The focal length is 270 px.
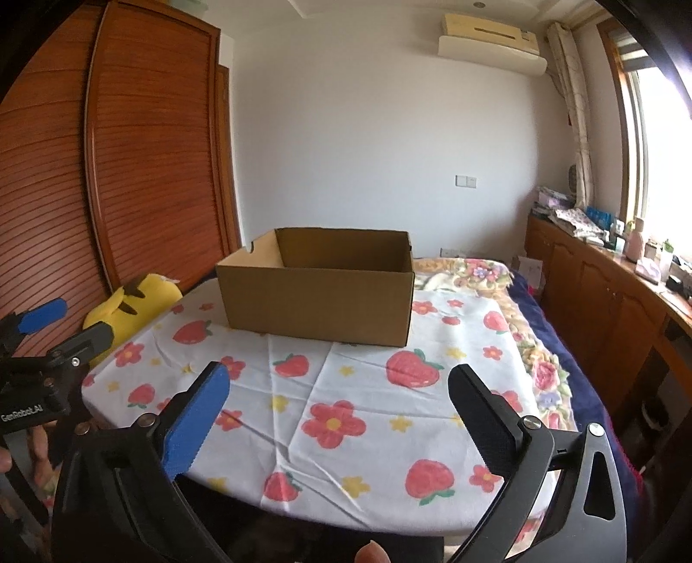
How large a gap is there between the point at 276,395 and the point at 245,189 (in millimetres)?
2238

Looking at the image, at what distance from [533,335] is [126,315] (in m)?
1.307

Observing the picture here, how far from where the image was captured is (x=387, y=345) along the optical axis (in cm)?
38.8

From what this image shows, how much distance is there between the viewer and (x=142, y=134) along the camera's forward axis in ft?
2.128

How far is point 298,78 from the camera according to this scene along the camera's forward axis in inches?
64.57

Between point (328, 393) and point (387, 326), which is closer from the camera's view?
point (328, 393)

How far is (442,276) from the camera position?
1.189 m

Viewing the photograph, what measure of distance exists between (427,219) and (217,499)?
6.845 feet

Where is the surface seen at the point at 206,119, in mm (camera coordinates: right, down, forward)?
(-629, -795, 966)

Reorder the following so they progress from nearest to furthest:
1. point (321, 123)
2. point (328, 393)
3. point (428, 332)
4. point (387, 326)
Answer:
1. point (328, 393)
2. point (387, 326)
3. point (428, 332)
4. point (321, 123)

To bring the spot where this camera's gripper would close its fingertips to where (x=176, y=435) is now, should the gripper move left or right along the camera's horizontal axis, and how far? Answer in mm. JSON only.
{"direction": "left", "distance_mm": 48}

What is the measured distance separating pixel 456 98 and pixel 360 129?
79.2 centimetres

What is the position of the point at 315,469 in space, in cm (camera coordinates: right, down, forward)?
(-2.3, 17.6, 21.5)

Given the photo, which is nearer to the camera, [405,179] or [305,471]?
[305,471]

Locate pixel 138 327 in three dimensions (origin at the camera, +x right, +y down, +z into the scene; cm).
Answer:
(-56.5, 11.2, 59.0)

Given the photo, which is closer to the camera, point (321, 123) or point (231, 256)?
point (231, 256)

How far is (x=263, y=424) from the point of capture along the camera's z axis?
263 millimetres

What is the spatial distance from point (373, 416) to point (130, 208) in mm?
950

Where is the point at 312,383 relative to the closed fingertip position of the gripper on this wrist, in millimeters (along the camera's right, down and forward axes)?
(-35, 87, 197)

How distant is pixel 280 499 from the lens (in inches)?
7.17

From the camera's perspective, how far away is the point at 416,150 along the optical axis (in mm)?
1745

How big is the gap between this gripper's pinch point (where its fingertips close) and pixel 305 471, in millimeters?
167

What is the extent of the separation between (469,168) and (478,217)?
1.288ft

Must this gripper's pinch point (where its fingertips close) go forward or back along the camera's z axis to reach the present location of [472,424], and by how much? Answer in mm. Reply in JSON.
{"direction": "back", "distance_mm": 53}

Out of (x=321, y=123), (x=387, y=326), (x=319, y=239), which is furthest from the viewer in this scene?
(x=321, y=123)

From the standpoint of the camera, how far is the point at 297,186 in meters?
2.061

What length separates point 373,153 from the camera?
1.823 m
